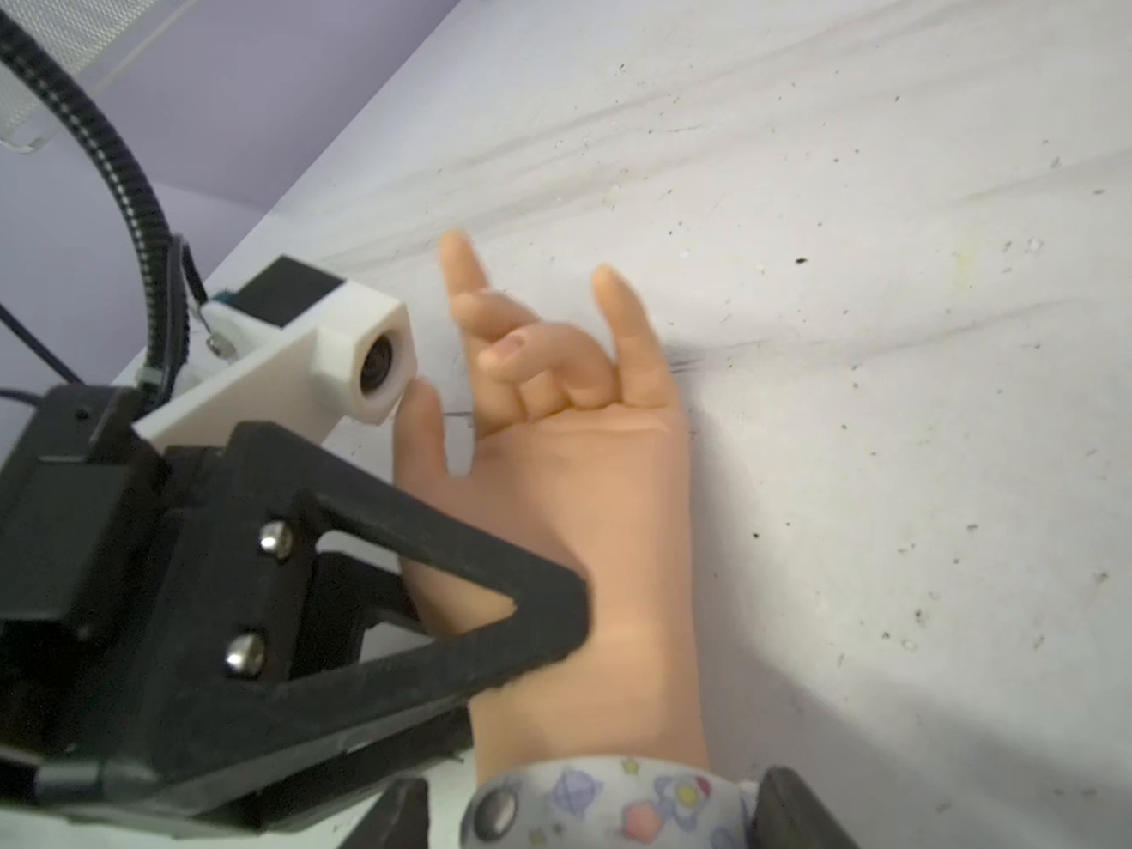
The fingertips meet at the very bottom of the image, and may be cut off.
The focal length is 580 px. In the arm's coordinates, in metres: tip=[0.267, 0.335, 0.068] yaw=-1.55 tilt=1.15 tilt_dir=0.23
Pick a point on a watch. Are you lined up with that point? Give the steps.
Watch: pixel (609, 821)
Spot straight below the gripper: (604, 813)
Gap right in the image ≈ 0.000 m
Gap up in the image ≈ -0.001 m
Image right, in the arm's axes = (cos(yaw), sin(yaw)) = (cos(-1.55), sin(-1.55)) = (0.021, -1.000)
Image up, in the arm's axes = (-sin(yaw), cos(yaw)) = (1.000, 0.021)
Move = gap right × image right + gap up × image up = 0.000 × (0.021, -1.000) + (-0.001) × (1.000, 0.021) = (-0.001, 0.000) m
New position = tip + move = (0.267, 0.335) + (-0.001, 0.000) = (0.266, 0.335) m
Distance to move = √((-0.001)² + 0.000²) = 0.001 m
Lined up (within 0.02 m)? 0.001 < 0.02, so yes
